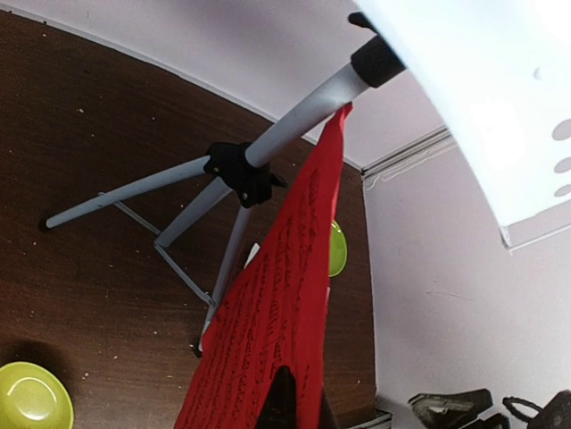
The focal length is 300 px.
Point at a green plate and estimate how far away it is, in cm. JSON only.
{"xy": [337, 250], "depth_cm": 69.9}
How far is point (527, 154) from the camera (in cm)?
14.0
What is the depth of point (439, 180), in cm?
76.5
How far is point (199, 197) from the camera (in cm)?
29.0
